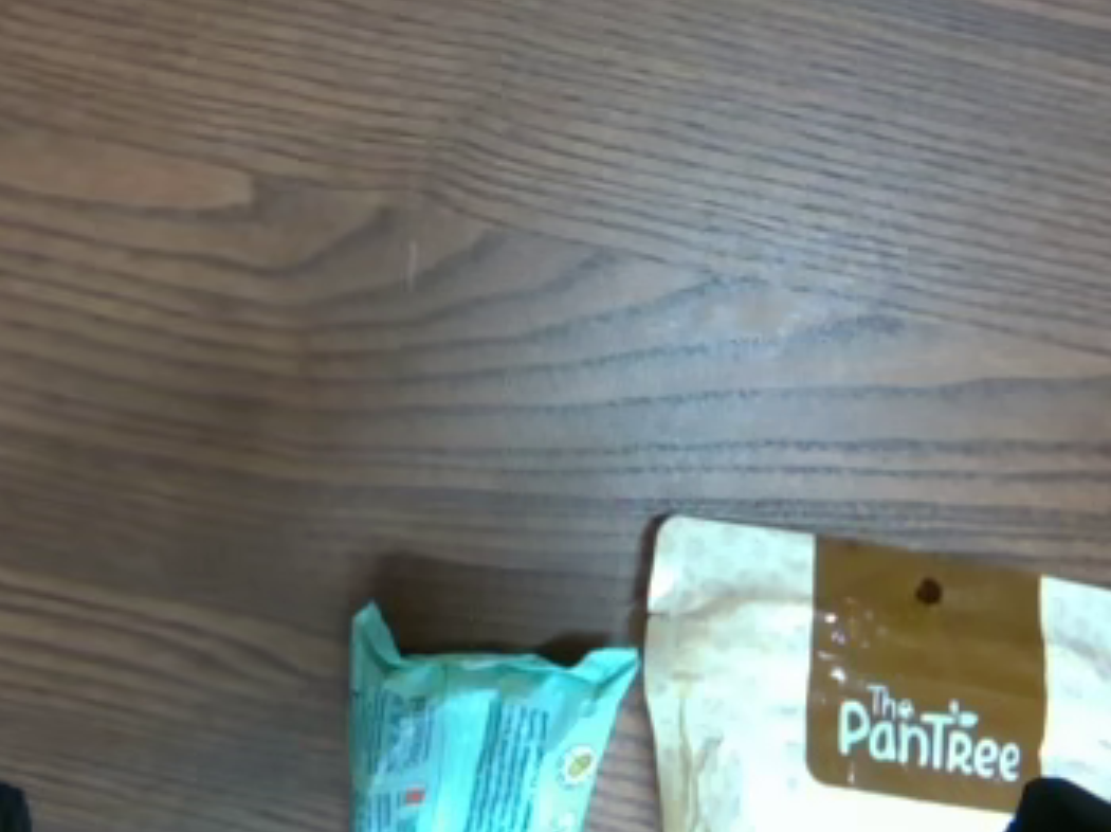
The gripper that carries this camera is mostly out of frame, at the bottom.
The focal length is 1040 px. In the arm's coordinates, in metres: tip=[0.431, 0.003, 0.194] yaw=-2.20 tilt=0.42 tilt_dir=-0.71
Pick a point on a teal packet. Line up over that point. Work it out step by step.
Teal packet: at (477, 728)
Going straight down, the gripper lands at: (478, 551)
Offset right in the picture ≈ 0.000 m
Offset up in the picture ≈ -0.042 m
Picture right, in the arm's axes = (cos(yaw), sin(yaw)) = (cos(-2.20), sin(-2.20)) = (-0.589, -0.808)
Picture up, in the arm's axes = (-sin(yaw), cos(yaw)) = (0.808, -0.589)
Move = offset right × picture right + offset up × picture up = 0.000 × (-0.589, -0.808) + (-0.042) × (0.808, -0.589) = (-0.034, 0.025) m
Target = tip + move = (0.431, 0.003) + (-0.034, 0.025) = (0.397, 0.028) m
Length of the move = √((-0.034)² + 0.025²) = 0.042 m
Lined up already (within 0.02 m)? 0.042 ≥ 0.02, so no
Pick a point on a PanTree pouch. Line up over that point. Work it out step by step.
PanTree pouch: at (877, 681)
Going straight down, the gripper lands at: (478, 551)
Offset right in the picture ≈ 0.107 m
Offset up in the picture ≈ -0.031 m
Picture right, in the arm's axes = (cos(yaw), sin(yaw)) = (cos(-2.20), sin(-2.20)) = (-0.589, -0.808)
Picture up, in the arm's axes = (-sin(yaw), cos(yaw)) = (0.808, -0.589)
Move = offset right × picture right + offset up × picture up = 0.107 × (-0.589, -0.808) + (-0.031) × (0.808, -0.589) = (-0.088, -0.068) m
Target = tip + move = (0.431, 0.003) + (-0.088, -0.068) = (0.343, -0.065) m
Length of the move = √((-0.088)² + (-0.068)²) = 0.111 m
Lined up already (within 0.02 m)? 0.111 ≥ 0.02, so no
